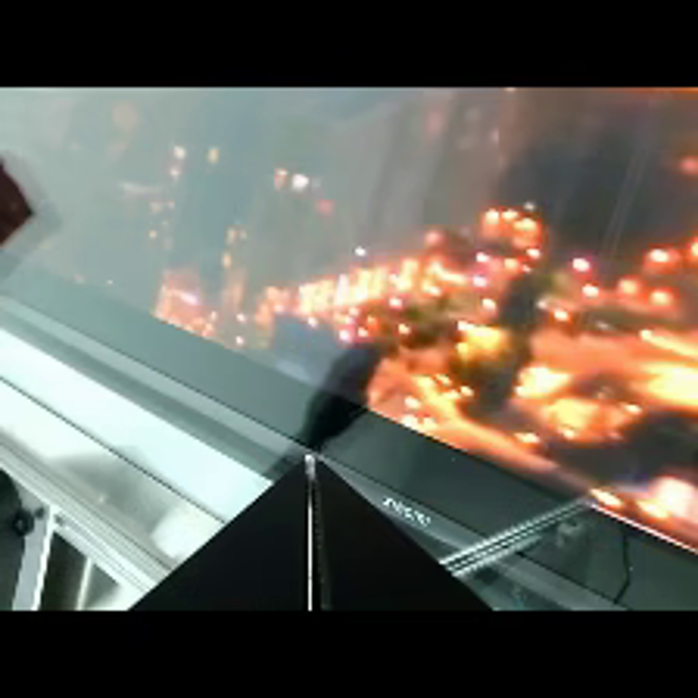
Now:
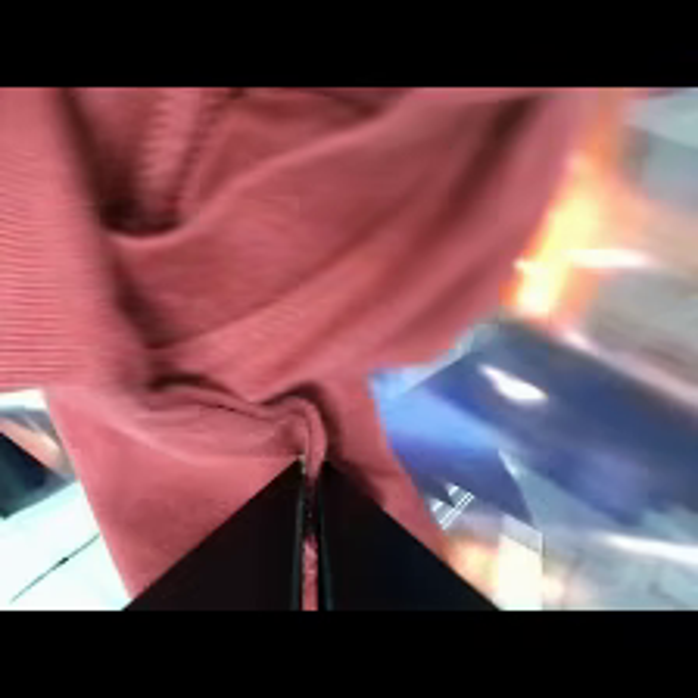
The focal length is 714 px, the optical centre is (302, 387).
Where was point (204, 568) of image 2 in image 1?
on the gripper
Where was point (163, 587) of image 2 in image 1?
on the gripper
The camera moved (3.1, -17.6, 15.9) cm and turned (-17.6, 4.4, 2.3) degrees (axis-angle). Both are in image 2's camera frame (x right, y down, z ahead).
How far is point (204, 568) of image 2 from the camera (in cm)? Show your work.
In image 1: it moves with the camera, so can't triangulate
Depth ≈ 13.3 cm
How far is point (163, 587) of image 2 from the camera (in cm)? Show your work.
In image 1: it moves with the camera, so can't triangulate
Depth ≈ 12.8 cm
